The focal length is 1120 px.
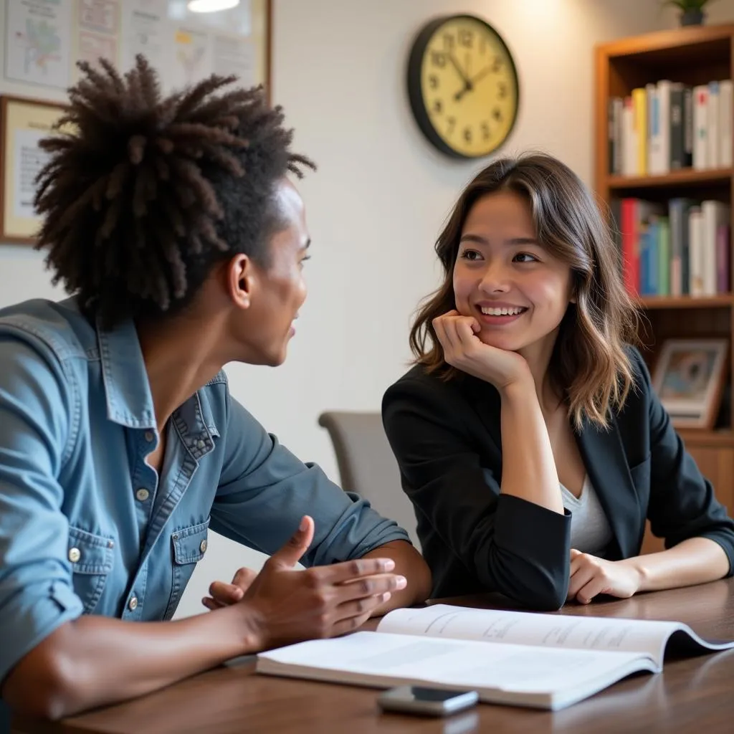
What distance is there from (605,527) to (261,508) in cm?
61

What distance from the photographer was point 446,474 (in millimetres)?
1679

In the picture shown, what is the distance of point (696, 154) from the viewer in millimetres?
3820

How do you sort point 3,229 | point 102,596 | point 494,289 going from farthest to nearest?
point 3,229
point 494,289
point 102,596

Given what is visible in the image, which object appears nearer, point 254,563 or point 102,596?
point 102,596

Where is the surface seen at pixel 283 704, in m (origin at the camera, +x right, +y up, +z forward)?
(-0.07, -0.29, 0.97)

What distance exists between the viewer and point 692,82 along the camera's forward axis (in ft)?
13.6

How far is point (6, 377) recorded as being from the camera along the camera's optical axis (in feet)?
3.65

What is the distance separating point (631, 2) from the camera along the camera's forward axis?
14.1ft

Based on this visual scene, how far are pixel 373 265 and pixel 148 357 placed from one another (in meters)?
2.11

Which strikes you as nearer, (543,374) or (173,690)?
(173,690)

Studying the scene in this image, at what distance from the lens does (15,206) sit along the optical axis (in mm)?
2516

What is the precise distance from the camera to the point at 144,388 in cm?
124

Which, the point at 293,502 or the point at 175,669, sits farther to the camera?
the point at 293,502

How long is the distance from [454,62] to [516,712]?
291 centimetres

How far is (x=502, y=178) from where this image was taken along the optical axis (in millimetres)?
1850

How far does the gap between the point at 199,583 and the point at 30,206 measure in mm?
1040

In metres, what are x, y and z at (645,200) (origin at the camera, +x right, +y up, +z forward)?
(1.04, 0.62, 4.18)

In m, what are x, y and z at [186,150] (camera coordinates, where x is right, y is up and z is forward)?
(-0.19, 0.23, 1.18)

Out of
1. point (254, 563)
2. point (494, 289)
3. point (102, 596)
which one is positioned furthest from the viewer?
point (254, 563)

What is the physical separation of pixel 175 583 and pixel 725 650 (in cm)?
64

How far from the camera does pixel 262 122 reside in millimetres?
1276

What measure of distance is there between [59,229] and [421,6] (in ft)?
8.23
